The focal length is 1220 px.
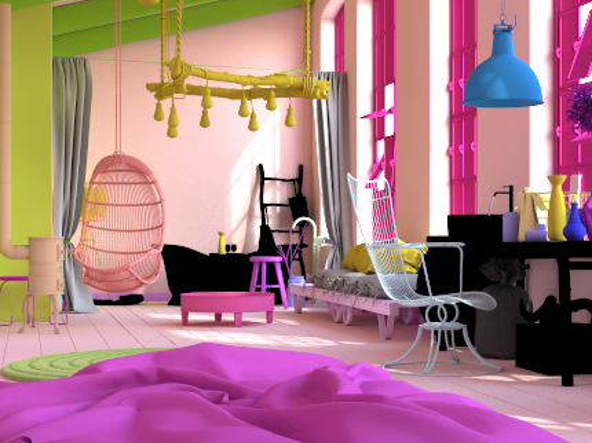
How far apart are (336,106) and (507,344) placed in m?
6.34

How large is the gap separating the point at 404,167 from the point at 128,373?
861 cm

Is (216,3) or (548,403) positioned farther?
(216,3)

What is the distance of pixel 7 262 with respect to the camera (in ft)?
39.2

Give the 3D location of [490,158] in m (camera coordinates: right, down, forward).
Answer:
(1.56, -0.50, 9.70)

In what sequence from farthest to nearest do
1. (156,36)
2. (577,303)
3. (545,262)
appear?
(156,36), (545,262), (577,303)

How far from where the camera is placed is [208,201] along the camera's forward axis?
15.7 m

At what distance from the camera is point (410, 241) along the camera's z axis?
11.8 metres

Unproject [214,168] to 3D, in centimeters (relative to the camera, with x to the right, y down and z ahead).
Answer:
(-104, -68, 1568)

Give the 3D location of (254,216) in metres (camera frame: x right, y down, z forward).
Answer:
(-0.53, -0.06, 15.78)

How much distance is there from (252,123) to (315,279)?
6.05 feet

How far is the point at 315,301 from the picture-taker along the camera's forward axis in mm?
13874

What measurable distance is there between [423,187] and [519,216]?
133 inches

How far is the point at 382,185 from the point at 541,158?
4.92m

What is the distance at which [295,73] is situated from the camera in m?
15.9

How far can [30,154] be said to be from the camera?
1201cm

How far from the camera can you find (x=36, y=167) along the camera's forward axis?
12.0m

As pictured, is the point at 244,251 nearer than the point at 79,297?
No

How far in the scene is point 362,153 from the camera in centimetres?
1376

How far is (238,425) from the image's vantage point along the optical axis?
9.80 ft

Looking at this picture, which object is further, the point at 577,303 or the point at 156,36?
the point at 156,36

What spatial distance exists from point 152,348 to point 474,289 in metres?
2.39

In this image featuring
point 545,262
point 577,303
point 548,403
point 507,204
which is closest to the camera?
point 548,403
